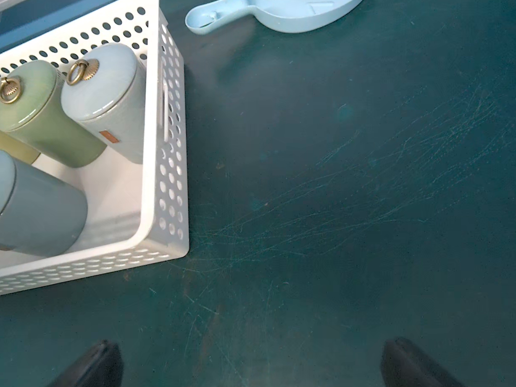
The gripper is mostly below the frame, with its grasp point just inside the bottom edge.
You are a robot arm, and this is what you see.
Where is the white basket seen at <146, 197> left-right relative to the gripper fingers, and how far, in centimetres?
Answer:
left: 7.9 centimetres
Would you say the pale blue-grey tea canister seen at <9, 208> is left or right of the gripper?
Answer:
left
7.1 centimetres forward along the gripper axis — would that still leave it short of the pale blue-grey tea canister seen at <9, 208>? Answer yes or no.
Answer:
yes
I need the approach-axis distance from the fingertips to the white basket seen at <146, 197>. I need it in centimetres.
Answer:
12.5 centimetres
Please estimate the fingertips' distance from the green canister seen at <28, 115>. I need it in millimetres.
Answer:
311 millimetres
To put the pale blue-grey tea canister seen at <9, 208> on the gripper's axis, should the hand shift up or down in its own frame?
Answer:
down
